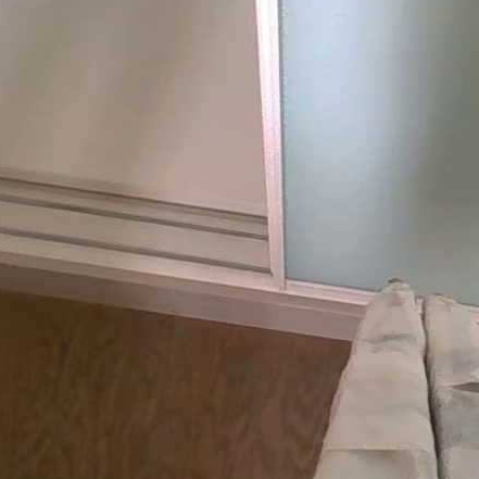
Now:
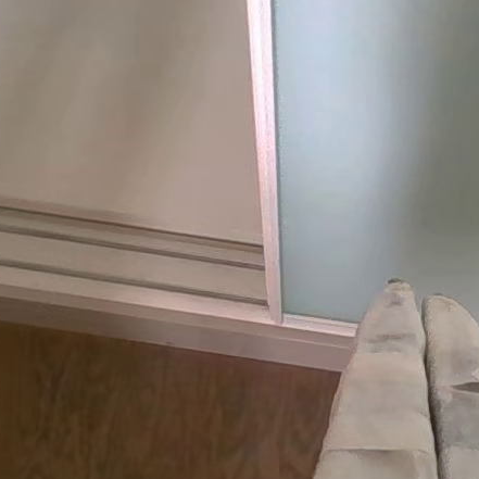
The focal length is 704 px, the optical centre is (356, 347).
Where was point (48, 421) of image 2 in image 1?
[57, 387]
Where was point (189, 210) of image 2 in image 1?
[194, 181]
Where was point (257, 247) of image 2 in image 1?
[262, 218]
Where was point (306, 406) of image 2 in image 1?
[308, 374]
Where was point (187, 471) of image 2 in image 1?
[192, 435]
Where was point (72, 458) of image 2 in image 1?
[80, 422]
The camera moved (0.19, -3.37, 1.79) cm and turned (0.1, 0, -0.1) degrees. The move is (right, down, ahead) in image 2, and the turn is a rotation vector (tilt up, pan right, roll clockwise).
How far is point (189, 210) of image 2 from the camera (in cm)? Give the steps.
Match in image 1: (194, 181)
Lens distortion: small
Without the rotation = (194, 181) rotated by (-0.1, 0, 0.1) degrees = (194, 182)
Shift in y = 182 − 210 = -28 px
Pixels from centre = 182 − 347 = -165 px
Depth = (focal length × move down − pixels from centre × move ahead) ÷ shift = (704 × (-3.37) − (-165) × 1.79) ÷ (-28) = (-2372.48 − (-295.35)) ÷ (-28) = -2077.13 ÷ (-28) = 74.2 cm
